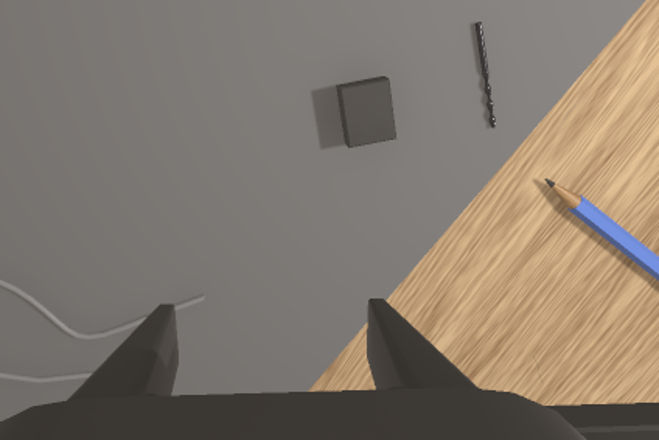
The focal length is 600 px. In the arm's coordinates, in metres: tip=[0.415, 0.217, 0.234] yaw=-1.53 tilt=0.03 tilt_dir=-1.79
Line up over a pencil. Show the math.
Pencil: pixel (620, 238)
Going straight down, the gripper lands at: (256, 140)
Offset right in the picture ≈ 0.209 m
Offset up in the picture ≈ -0.063 m
Picture right, in the arm's axes = (cos(yaw), sin(yaw)) = (cos(-1.53), sin(-1.53)) = (0.041, -0.999)
Picture up, in the arm's axes = (-sin(yaw), cos(yaw)) = (0.999, 0.041)
Move = offset right · picture right + offset up · picture up = 0.209 · (0.041, -0.999) + (-0.063) · (0.999, 0.041) = (-0.054, -0.211) m
Target = tip + move = (0.415, 0.217) + (-0.054, -0.211) = (0.361, 0.006) m
Distance to move = √((-0.054)² + (-0.211)²) = 0.218 m
Lined up before moving (within 0.02 m)? 0.218 ≥ 0.02, so no
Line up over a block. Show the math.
Block: pixel (366, 111)
Going straight down, the gripper lands at: (256, 140)
Offset right in the picture ≈ 0.058 m
Offset up in the picture ≈ 0.017 m
Picture right, in the arm's axes = (cos(yaw), sin(yaw)) = (cos(-1.53), sin(-1.53)) = (0.041, -0.999)
Picture up, in the arm's axes = (-sin(yaw), cos(yaw)) = (0.999, 0.041)
Move = offset right · picture right + offset up · picture up = 0.058 · (0.041, -0.999) + 0.017 · (0.999, 0.041) = (0.019, -0.057) m
Target = tip + move = (0.415, 0.217) + (0.019, -0.057) = (0.434, 0.160) m
Distance to move = √(0.019² + (-0.057)²) = 0.060 m
Lined up before moving (within 0.02 m)? 0.060 ≥ 0.02, so no
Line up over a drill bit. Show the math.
Drill bit: pixel (485, 70)
Going straight down, the gripper lands at: (256, 140)
Offset right in the picture ≈ 0.123 m
Offset up in the picture ≈ 0.034 m
Picture right, in the arm's axes = (cos(yaw), sin(yaw)) = (cos(-1.53), sin(-1.53)) = (0.041, -0.999)
Picture up, in the arm's axes = (-sin(yaw), cos(yaw)) = (0.999, 0.041)
Move = offset right · picture right + offset up · picture up = 0.123 · (0.041, -0.999) + 0.034 · (0.999, 0.041) = (0.039, -0.121) m
Target = tip + move = (0.415, 0.217) + (0.039, -0.121) = (0.454, 0.096) m
Distance to move = √(0.039² + (-0.121)²) = 0.127 m
Lined up before moving (within 0.02 m)? 0.127 ≥ 0.02, so no
